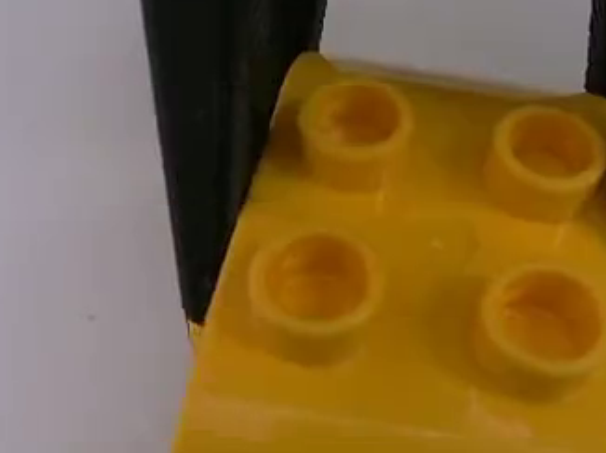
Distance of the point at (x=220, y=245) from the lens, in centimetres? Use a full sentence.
Seen from the camera, the point at (x=220, y=245) lies at a depth of 6.9 cm.
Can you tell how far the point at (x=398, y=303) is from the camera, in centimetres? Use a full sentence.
Relative to the camera, the point at (x=398, y=303) sits at a depth of 5.6 cm.
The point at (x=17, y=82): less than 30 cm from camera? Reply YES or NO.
YES
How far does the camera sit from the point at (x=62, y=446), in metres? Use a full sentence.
In camera coordinates, the point at (x=62, y=446) has a depth of 0.115 m.
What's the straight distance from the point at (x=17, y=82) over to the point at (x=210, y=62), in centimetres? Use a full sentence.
The distance separating the point at (x=17, y=82) and the point at (x=210, y=62) is roughly 12.5 cm.
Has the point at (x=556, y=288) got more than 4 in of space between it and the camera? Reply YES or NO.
NO
